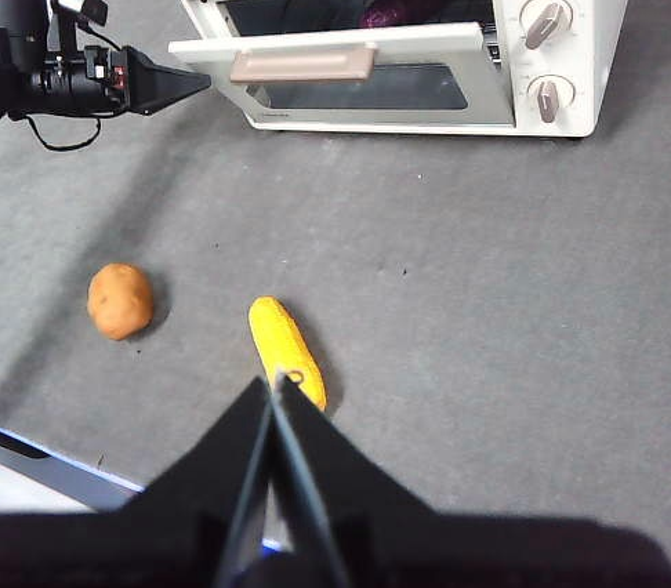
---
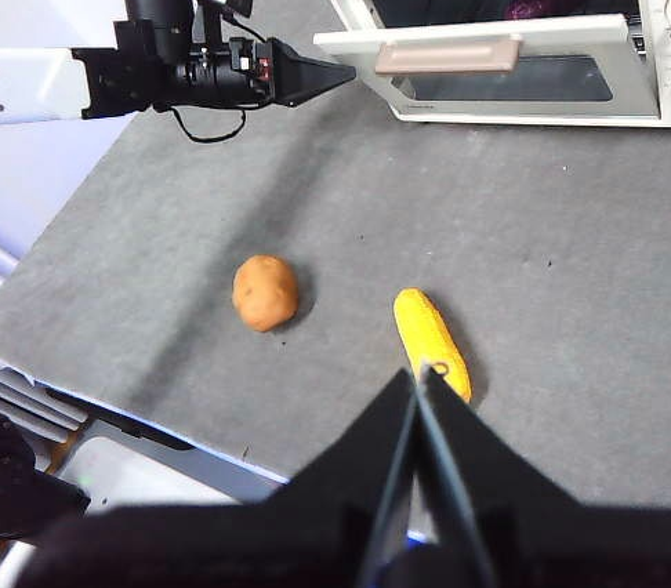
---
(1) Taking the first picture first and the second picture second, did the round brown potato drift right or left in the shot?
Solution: right
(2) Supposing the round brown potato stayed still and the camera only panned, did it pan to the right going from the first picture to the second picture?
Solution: no
